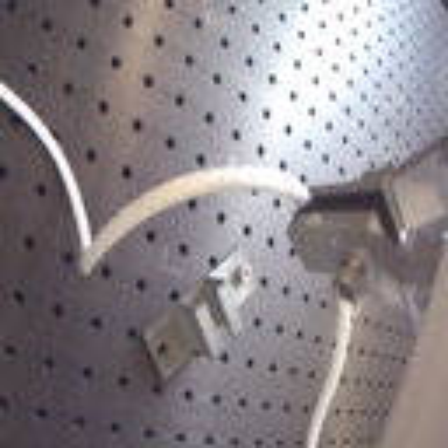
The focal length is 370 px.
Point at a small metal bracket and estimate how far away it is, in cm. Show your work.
Location: (190, 327)
Edge pixels: (157, 365), (251, 277)
Size in the image = √((251 − 157)² + (365 − 277)²) = 129 px
Real size ≈ 8.2 cm
Distance = focal length × real size / size in the image = 370 × 8.2 / 129 = 23.5 cm
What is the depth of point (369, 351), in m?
0.369
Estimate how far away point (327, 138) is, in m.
0.330
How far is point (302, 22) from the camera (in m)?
0.315
